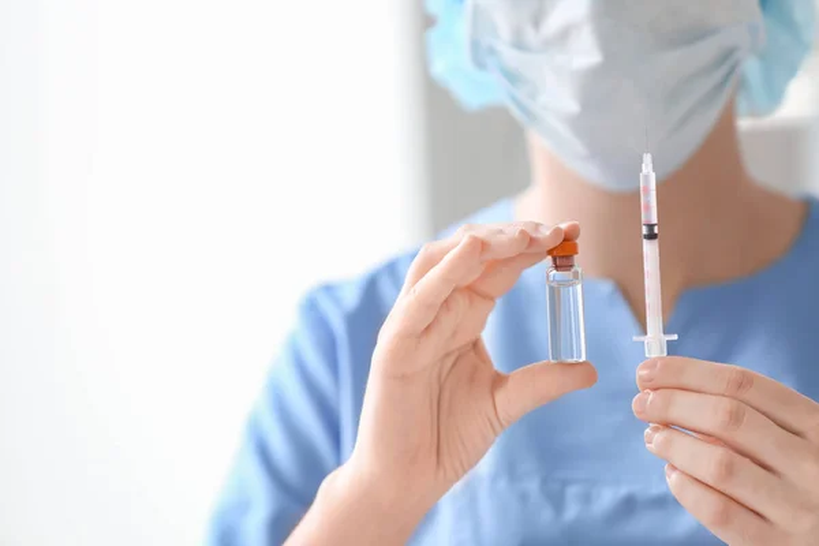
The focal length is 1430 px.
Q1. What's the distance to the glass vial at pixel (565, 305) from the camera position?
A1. 27in

